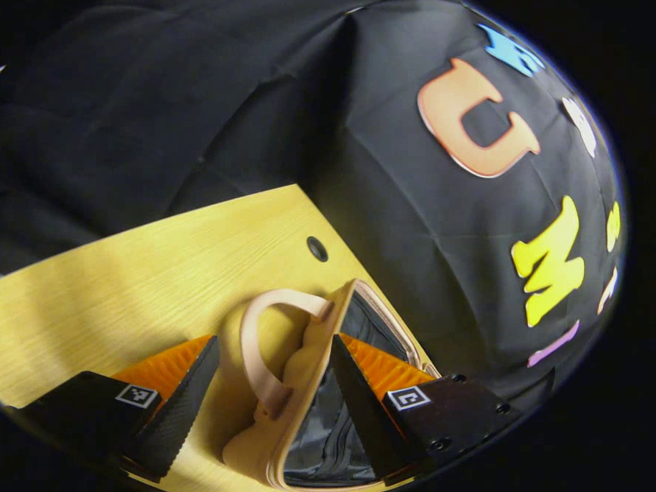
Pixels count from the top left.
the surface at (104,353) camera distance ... 7.4 centimeters.
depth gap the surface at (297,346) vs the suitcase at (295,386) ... 8.1 centimeters.
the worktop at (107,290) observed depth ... 9.8 centimeters.
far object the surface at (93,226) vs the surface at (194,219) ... The surface at (93,226).
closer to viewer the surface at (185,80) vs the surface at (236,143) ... The surface at (185,80).
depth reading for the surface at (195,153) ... 41.0 centimeters.
